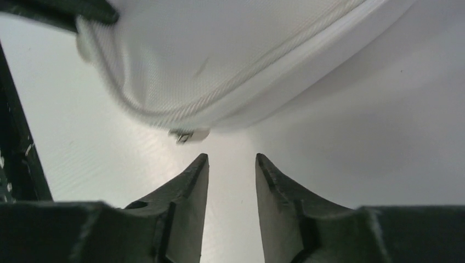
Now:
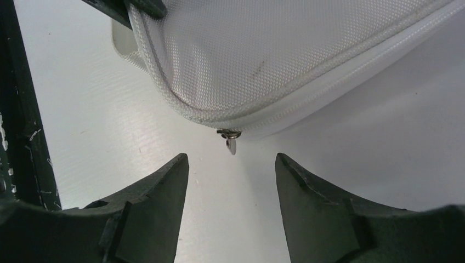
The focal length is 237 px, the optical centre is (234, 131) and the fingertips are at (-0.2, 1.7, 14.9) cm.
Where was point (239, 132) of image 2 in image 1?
[192, 131]
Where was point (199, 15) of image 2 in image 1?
[148, 17]
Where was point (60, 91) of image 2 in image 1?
[46, 105]
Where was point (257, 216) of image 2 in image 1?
[244, 212]
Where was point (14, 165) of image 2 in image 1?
[12, 180]
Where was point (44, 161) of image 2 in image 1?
[39, 173]
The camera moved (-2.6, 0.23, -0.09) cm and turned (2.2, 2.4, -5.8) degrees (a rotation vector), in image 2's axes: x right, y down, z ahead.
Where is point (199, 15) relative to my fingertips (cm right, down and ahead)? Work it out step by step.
In image 1: (148, 17)
Lens distortion: small
With the camera's turn undone = (148, 17) rotated by (-2.2, -2.4, 5.8) degrees = (150, 18)
Parallax in x = 150 - 199 = -49 px
Pixels from centre = 150 - 234 = -84 px
Depth = (focal length × move right - pixels from centre × move ahead) / parallax = (237 × (-2.6) - (-84) × (-0.09)) / (-49) = (-616.2 - 7.56) / (-49) = -623.76 / (-49) = 12.7 cm
Right of the camera = (x - centre x) × depth / focal length = (199 - 234) × 12.7 / 237 = -1.9 cm
Down from the camera = (y - centre y) × depth / focal length = (15 - 131) × 12.7 / 237 = -6.2 cm
From the fingertips = (right, down, depth) - fingertips = (-1.9, -6.2, 12.7) - (-0.2, 1.7, 14.9) = (-1.7, -7.9, -2.2) cm
Would closing now pinch that exact spot? no
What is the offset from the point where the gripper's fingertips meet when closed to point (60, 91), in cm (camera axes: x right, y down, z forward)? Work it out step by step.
In image 1: (46, 105)
Lens distortion: small
With the camera's turn undone = (46, 105) rotated by (-2.2, -2.4, 5.8) degrees = (34, 94)
Parallax in x = 34 - 60 = -26 px
Pixels from centre = 34 - 234 = -200 px
Depth = (focal length × move right - pixels from centre × move ahead) / parallax = (237 × (-2.6) - (-200) × (-0.09)) / (-26) = (-616.2 - 18) / (-26) = -634.2 / (-26) = 24.4 cm
Right of the camera ≈ -18.2 cm
Down from the camera ≈ -4.2 cm
From the fingertips = (right, down, depth) - fingertips = (-18.2, -4.2, 24.4) - (-0.2, 1.7, 14.9) = (-18.0, -5.9, 9.5) cm
Would closing now pinch that exact spot? no
